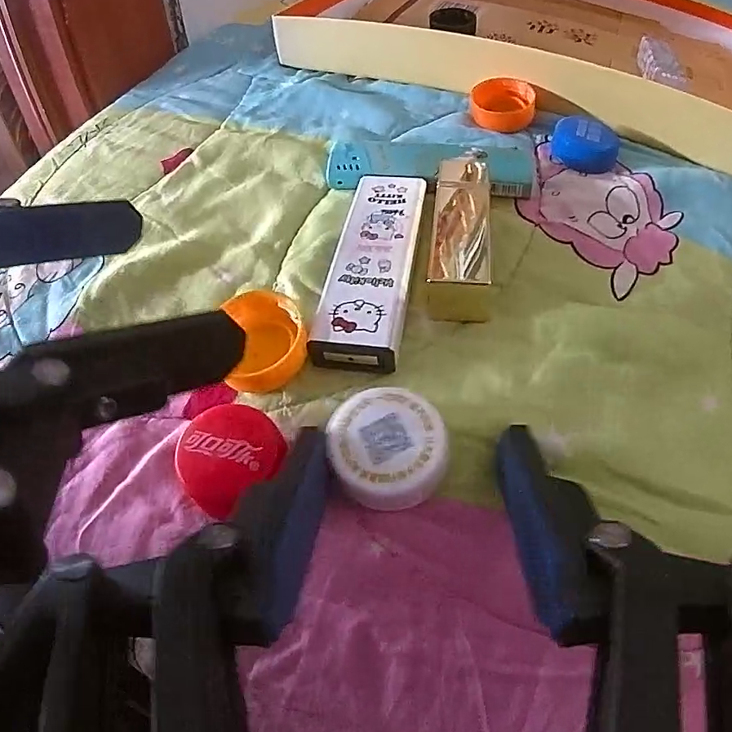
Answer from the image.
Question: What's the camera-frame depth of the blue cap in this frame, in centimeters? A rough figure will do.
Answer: 20

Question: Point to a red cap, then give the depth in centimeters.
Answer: x=231, y=456, 11 cm

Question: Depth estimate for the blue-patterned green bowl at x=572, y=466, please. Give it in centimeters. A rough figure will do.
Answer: not found

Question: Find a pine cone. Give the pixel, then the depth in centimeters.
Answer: not found

